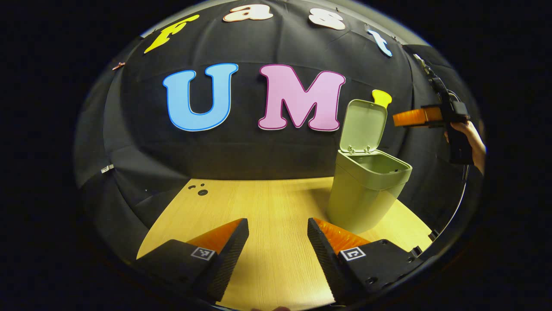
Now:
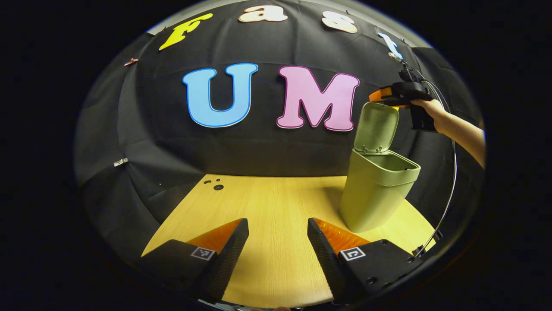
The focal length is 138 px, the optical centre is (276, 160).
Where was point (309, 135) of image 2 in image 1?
[293, 137]
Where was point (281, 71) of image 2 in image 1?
[262, 70]
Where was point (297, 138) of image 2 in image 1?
[281, 140]
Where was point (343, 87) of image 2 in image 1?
[328, 85]
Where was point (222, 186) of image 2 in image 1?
[207, 191]
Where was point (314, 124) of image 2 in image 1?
[297, 125]
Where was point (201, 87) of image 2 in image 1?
[180, 89]
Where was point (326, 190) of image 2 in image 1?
[313, 192]
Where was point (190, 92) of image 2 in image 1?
[170, 95]
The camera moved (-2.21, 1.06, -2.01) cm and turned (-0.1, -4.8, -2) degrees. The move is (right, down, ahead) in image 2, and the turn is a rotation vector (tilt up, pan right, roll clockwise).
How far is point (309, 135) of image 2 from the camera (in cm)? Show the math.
Match in image 1: (293, 137)
Lens distortion: small
Without the rotation = (293, 137) rotated by (0.1, 4.8, 2) degrees = (306, 137)
Parallax in x = 306 − 309 = -3 px, too small to triangulate
Depth by eye ≈ 57.6 cm
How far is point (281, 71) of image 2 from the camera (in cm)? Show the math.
Match in image 1: (262, 70)
Lens distortion: too large to triangulate
Depth by eye ≈ 43.0 cm
